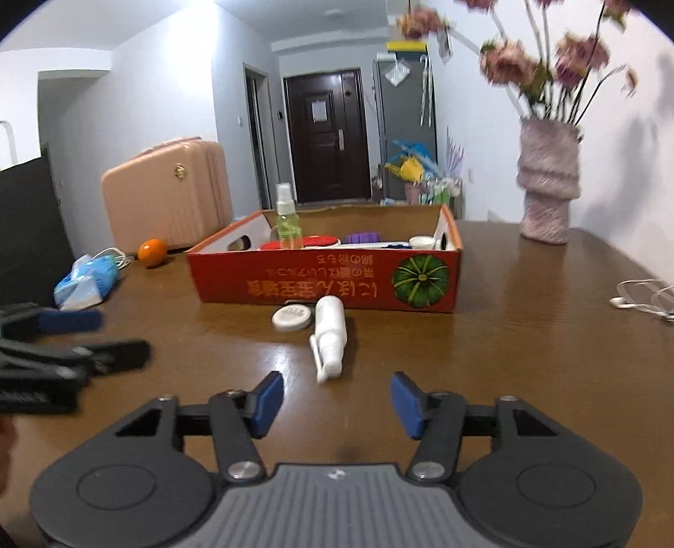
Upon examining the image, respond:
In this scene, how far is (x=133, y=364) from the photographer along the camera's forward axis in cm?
14.1

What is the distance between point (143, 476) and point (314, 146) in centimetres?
499.2

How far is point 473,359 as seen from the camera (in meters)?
0.253

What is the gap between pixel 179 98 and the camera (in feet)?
7.281

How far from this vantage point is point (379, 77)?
7.917 ft

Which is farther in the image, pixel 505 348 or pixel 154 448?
pixel 505 348

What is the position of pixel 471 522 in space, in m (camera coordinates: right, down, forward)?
(0.024, 0.040, 0.043)

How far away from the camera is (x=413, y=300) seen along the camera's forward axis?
0.321m

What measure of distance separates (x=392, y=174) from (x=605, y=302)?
9.465ft

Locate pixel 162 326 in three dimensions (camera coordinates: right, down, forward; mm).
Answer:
(-224, 30, 356)

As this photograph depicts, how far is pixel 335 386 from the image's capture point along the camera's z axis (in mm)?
244

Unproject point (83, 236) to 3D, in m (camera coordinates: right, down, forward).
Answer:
(-3.297, -0.853, 3.012)

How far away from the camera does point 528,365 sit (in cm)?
23.5

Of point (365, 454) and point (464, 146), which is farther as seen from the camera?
point (464, 146)

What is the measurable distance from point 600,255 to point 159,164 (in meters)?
0.901

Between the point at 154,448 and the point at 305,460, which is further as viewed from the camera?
the point at 305,460

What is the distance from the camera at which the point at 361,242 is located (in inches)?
19.03

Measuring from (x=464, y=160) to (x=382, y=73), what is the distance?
4.736 feet

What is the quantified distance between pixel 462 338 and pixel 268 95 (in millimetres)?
4444

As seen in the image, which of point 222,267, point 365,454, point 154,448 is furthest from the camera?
point 222,267

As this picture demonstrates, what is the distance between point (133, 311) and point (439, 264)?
0.422 meters

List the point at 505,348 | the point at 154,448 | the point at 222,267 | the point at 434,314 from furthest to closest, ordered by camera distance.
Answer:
the point at 222,267 → the point at 434,314 → the point at 505,348 → the point at 154,448

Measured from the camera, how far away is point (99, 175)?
2.617 m
